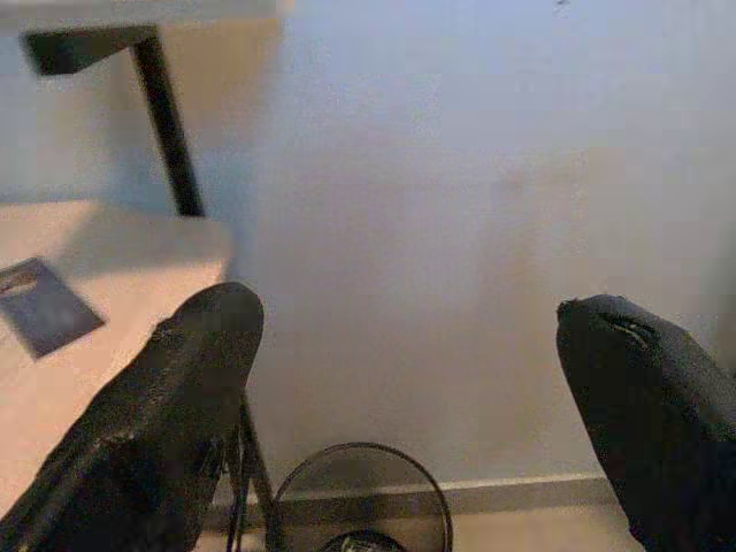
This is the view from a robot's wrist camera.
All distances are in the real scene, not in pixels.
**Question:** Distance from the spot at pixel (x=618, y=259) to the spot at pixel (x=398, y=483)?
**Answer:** 52.5 cm

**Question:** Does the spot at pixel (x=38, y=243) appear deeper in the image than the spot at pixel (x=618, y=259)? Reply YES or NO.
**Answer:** NO

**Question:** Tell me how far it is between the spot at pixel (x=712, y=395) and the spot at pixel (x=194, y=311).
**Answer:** 8.2 cm

